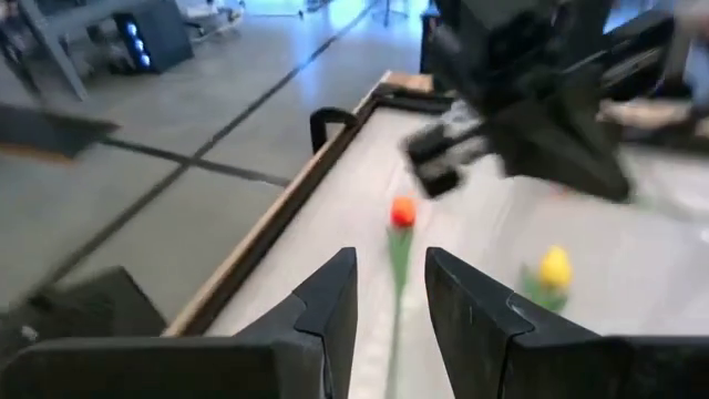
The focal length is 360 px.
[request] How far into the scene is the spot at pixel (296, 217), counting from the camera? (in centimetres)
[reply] 54.0
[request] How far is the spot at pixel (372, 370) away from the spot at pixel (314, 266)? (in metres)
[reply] 0.154
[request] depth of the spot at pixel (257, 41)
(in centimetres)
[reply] 358.5
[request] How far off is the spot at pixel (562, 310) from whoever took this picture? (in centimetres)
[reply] 41.0
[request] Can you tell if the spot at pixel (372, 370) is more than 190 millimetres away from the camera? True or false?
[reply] True.
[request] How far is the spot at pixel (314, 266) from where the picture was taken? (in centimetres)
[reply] 47.1
